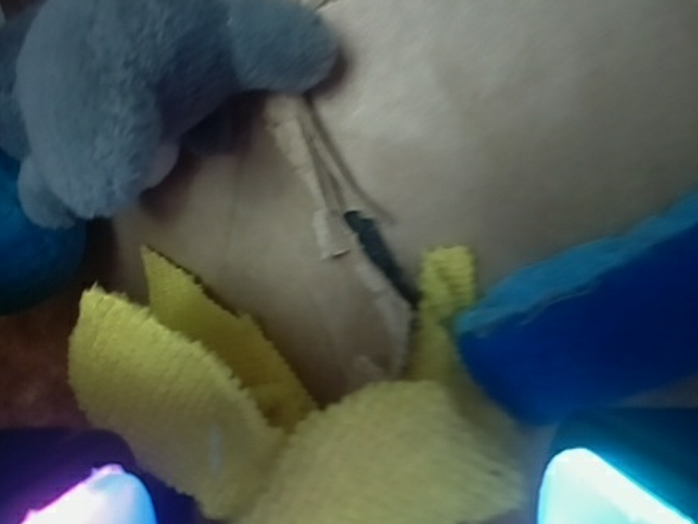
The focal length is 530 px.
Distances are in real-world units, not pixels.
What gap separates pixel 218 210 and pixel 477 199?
61 mm

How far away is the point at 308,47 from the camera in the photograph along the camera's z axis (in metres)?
0.099

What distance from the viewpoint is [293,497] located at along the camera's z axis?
0.252 feet

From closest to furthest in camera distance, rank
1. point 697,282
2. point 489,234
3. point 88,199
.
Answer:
point 88,199
point 697,282
point 489,234

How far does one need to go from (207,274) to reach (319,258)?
3.1 centimetres

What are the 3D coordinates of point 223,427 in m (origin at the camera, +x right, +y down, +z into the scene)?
(-0.021, 0.028, 0.087)

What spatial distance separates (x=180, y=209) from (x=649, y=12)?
0.111 m

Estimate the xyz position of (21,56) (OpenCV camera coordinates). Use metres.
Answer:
(-0.052, -0.033, 0.080)

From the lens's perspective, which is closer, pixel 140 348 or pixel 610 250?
pixel 140 348

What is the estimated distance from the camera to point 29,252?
10.6 centimetres

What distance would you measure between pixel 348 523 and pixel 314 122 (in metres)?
0.080

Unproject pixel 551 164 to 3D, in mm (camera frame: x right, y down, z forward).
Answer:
(43, -21, 115)

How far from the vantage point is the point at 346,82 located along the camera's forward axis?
0.116m

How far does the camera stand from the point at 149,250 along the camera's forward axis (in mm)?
131

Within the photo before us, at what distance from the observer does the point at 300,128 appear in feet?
0.369

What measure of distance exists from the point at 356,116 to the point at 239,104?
2.6cm

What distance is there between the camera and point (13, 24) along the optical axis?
0.097 metres

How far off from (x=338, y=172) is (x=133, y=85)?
0.176 feet

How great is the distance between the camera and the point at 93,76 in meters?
0.073

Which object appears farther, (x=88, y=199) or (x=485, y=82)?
(x=485, y=82)

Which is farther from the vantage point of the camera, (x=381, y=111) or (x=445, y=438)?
(x=381, y=111)

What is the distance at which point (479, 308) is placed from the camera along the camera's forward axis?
118mm

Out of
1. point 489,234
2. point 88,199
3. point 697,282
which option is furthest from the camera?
point 489,234
